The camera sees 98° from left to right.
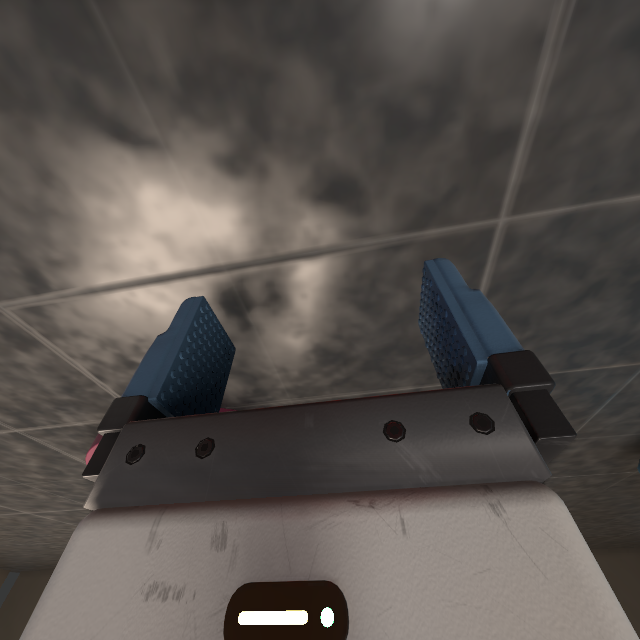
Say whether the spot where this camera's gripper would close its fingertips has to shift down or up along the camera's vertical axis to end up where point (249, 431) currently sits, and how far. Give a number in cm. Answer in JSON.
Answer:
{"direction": "down", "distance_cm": 3.1}

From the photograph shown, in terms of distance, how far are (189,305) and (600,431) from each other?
2.943ft

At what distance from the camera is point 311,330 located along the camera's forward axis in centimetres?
38.9

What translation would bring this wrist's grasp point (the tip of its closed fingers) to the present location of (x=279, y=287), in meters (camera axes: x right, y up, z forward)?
(-0.048, 0.035, 0.205)

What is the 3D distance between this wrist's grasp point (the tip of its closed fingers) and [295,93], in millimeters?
185

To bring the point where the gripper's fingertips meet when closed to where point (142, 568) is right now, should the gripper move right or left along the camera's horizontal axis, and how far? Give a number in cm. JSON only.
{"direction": "left", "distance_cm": 3.0}

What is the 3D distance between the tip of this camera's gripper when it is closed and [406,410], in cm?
7.6

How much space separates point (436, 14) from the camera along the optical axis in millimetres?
183

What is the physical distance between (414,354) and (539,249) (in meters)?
0.204

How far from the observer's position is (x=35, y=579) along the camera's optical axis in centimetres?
246.5

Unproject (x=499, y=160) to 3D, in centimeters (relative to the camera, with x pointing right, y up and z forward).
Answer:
(15.7, 14.0, 24.4)

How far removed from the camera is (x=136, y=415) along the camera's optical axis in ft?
0.270

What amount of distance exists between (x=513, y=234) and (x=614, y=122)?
103 mm

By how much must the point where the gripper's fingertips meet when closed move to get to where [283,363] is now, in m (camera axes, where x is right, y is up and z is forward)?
(-0.056, -0.073, 0.310)

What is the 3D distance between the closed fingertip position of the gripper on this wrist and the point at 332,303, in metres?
0.225

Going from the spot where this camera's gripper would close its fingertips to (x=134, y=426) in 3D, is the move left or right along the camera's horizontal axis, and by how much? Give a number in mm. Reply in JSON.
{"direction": "left", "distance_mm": 47}

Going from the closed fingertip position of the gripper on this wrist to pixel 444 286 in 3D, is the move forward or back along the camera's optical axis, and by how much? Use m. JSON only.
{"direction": "back", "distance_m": 0.032}

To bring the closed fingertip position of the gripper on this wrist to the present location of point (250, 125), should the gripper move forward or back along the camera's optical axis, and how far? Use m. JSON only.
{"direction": "forward", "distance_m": 0.093}

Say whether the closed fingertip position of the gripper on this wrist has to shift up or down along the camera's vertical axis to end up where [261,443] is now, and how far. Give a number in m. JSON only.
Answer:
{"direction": "down", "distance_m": 0.032}

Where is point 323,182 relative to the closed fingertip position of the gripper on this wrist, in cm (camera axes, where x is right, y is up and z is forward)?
(0.5, 12.1, 12.3)
